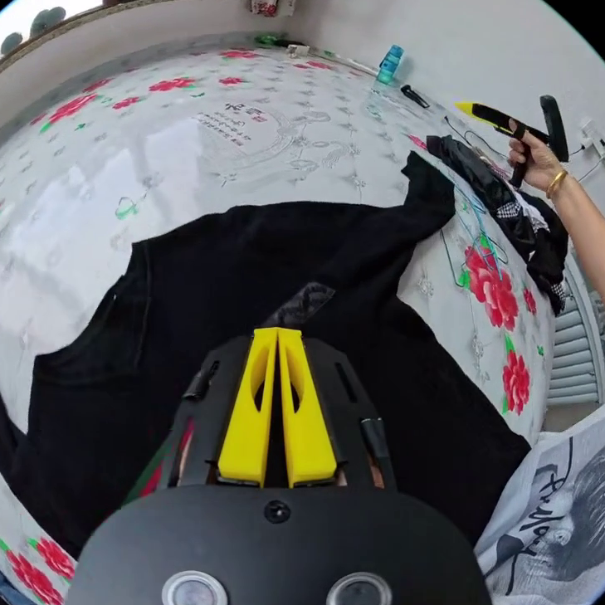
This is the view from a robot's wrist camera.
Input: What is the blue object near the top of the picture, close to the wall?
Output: A plastic bottle
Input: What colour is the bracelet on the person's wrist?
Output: The bracelet is gold.
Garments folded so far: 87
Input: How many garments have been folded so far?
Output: So far, 87 garments have been folded.
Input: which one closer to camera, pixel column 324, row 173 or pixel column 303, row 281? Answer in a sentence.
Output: In this photo, of pixel column 324, row 173 and pixel column 303, row 281, the one closer to the camera is pixel column 303, row 281.
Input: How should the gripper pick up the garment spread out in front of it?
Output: Pinch an edge and lift gently
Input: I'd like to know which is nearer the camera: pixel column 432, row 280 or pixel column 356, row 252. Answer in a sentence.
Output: Looking at pixel column 432, row 280 and pixel column 356, row 252, what sits nearer the lens is pixel column 356, row 252.
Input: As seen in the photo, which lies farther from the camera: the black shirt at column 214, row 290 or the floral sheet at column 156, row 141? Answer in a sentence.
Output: When the black shirt at column 214, row 290 and the floral sheet at column 156, row 141 are compared by camera distance, the farther is the floral sheet.
